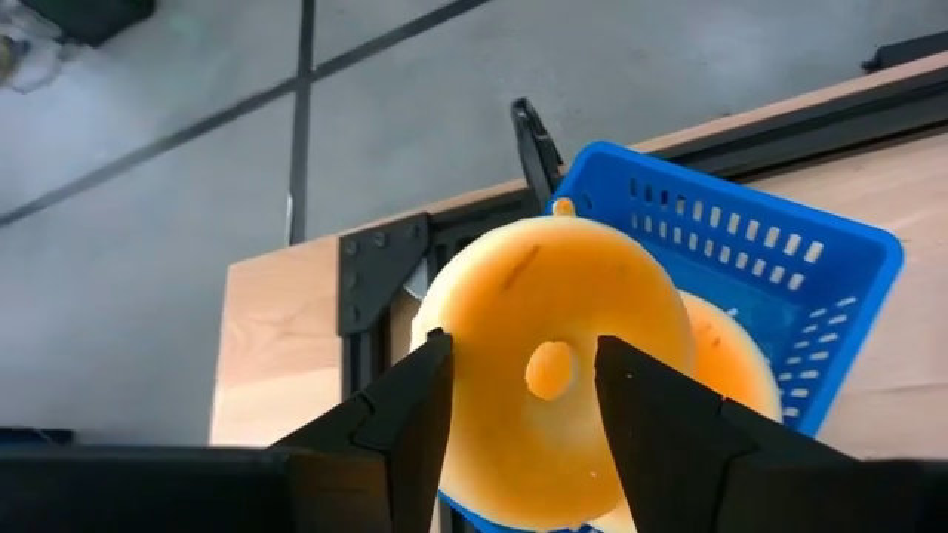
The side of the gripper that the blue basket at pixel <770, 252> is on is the right.
